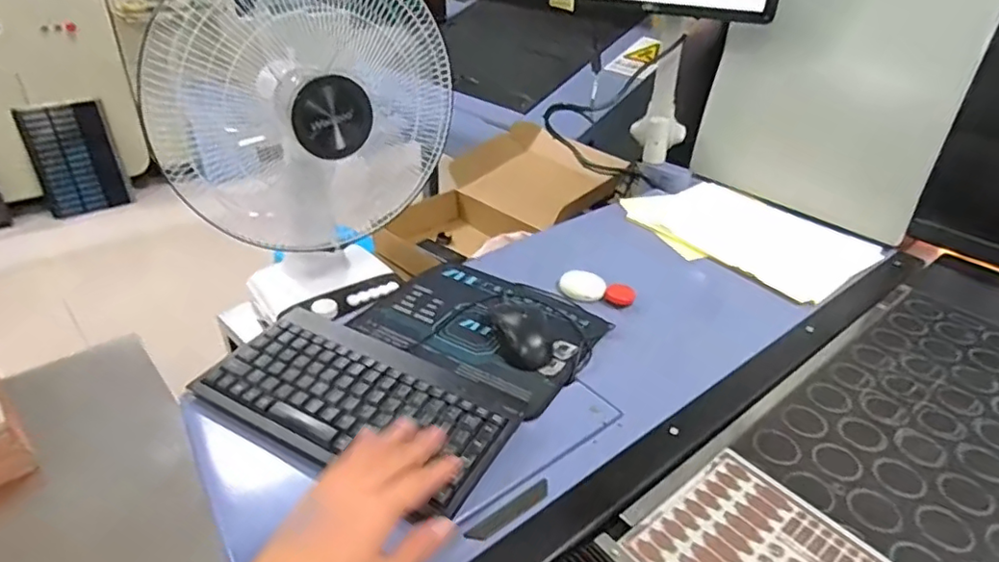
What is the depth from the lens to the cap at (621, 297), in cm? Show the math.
Edge pixels: (603, 295), (636, 295)
Actual size across the line of sight ≈ 4.5 cm
Apparent size = 636 - 603 = 33 px
Focal length ≈ 590 px
Distance = focal length · actual size / apparent size = 590 · 4.5 / 33 = 80.5 cm
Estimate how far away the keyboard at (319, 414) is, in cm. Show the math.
Edge pixels: (235, 351), (486, 470)
Actual size across the line of sight ≈ 26.3 cm
Apparent size = √((486 - 235)² + (470 - 351)²) = 278 px
Distance = focal length · actual size / apparent size = 590 · 26.3 / 278 = 55.8 cm
